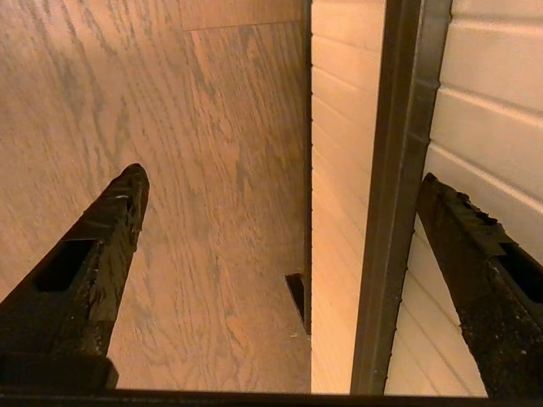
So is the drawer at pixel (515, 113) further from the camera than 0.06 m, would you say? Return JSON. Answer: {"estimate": true}
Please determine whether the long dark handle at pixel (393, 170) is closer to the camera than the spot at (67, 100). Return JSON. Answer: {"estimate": true}
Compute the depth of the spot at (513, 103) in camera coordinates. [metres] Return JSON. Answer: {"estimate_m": 0.106}
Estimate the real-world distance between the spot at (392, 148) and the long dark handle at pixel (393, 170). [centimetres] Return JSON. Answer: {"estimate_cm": 0.9}
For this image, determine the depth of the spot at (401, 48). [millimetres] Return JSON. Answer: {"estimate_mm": 131}
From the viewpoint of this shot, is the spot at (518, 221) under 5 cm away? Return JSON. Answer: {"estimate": false}
